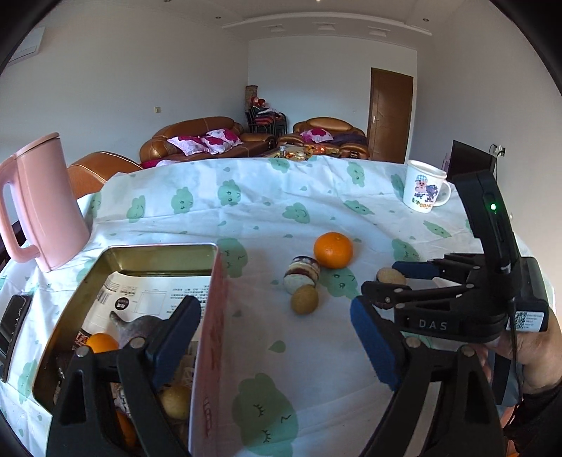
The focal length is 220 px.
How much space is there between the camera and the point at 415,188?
0.374 meters

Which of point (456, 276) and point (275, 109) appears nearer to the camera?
point (456, 276)

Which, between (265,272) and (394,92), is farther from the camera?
(394,92)

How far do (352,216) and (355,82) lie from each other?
439.3 cm

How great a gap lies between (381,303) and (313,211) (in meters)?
0.216

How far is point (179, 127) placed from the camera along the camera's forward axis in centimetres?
237.9

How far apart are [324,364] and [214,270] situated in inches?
4.70

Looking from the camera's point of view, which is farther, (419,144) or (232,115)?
(232,115)

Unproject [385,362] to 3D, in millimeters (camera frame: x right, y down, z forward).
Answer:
(43, 47, 65)

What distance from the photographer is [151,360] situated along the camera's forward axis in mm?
61

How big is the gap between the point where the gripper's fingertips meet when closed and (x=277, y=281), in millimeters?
98

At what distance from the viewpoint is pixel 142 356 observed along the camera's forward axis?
61 mm

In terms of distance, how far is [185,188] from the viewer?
0.386 metres

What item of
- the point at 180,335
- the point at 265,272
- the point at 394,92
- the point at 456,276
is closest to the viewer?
the point at 180,335

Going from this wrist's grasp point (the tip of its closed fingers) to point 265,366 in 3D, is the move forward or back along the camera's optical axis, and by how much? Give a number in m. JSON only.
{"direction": "forward", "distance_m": 0.019}

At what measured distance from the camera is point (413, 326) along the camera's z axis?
11.4 centimetres

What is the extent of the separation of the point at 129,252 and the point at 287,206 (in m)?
0.269

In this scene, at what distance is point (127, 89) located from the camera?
159.7 centimetres

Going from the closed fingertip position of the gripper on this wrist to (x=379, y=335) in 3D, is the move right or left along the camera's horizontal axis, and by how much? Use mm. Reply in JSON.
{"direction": "right", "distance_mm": 43}

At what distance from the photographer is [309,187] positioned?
1.389 feet

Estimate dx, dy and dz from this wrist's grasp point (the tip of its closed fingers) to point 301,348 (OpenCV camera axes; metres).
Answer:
(0.023, 0.055, 0.032)

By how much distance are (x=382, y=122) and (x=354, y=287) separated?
450.0 cm

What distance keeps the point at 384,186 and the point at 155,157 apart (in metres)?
2.427

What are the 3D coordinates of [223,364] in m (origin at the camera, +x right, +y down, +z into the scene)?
(-0.041, 0.099, 0.149)

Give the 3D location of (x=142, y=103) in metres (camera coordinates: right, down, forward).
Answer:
(-1.647, -1.708, 1.884)

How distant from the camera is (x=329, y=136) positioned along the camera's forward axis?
3.210 metres

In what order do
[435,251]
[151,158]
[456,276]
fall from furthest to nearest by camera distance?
[151,158]
[435,251]
[456,276]
